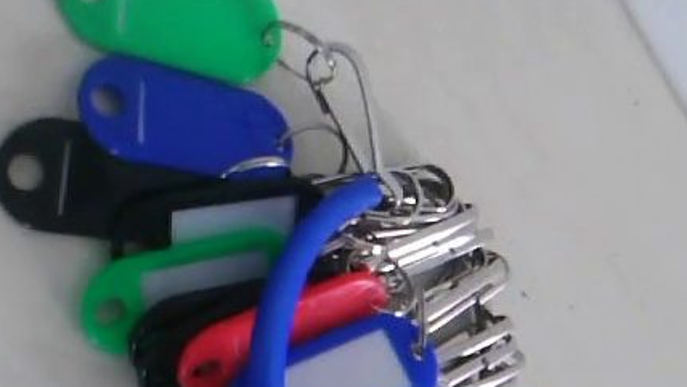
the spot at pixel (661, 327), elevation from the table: 0 centimetres.
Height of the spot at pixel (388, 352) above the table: 2 centimetres.
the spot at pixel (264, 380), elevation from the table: 3 centimetres.
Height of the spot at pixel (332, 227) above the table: 2 centimetres.
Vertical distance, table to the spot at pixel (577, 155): 0 centimetres.
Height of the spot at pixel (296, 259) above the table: 2 centimetres.
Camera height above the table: 15 centimetres.
